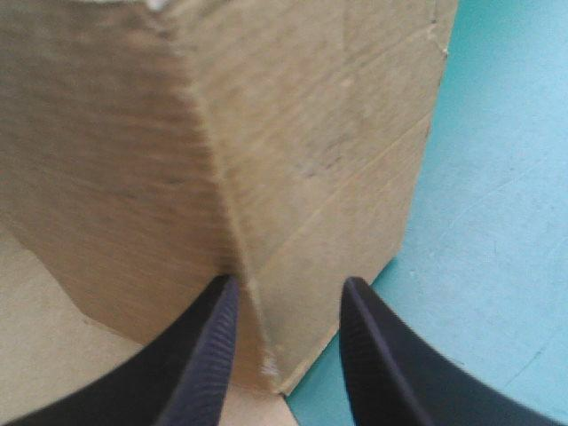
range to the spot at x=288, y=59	9.7 cm
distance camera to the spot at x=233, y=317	11.4 cm
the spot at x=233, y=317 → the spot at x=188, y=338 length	2.9 cm
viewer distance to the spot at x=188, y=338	8.5 cm
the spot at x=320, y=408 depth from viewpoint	21.5 cm
